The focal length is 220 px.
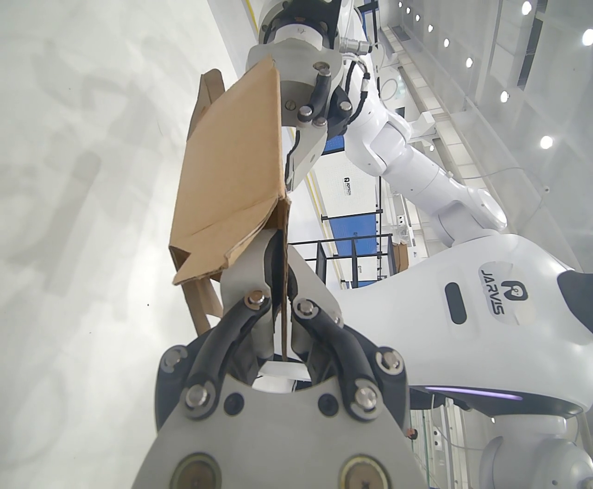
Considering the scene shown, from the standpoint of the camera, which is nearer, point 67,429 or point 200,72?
point 67,429

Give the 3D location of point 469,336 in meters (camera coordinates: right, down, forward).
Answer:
(0.276, 0.130, 0.313)

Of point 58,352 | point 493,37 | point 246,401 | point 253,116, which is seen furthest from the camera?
point 493,37

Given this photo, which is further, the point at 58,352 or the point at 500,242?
the point at 500,242

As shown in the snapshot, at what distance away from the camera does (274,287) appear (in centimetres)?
11.5

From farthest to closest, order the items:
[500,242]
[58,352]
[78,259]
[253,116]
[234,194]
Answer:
[500,242] → [78,259] → [58,352] → [253,116] → [234,194]

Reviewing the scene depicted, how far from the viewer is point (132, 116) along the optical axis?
0.873 feet

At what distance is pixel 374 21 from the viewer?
2.031 meters

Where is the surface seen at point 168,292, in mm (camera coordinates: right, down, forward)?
(-160, 62, 305)

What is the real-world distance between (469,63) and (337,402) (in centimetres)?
619.0

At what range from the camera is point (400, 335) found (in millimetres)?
393

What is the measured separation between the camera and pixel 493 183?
12.621ft

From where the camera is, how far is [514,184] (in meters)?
3.414

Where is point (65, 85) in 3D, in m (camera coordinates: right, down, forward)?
(-0.212, -0.158, 0.193)

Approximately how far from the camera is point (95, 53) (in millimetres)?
219

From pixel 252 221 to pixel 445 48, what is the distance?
22.424 feet

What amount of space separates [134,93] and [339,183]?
3663 millimetres

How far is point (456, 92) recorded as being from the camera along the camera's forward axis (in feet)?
13.955

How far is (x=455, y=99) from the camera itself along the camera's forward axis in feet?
14.242

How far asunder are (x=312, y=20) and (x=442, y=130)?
6.027 m

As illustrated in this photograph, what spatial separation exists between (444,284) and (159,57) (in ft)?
1.904

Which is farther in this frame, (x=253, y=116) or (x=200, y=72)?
(x=200, y=72)

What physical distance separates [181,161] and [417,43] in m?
7.296
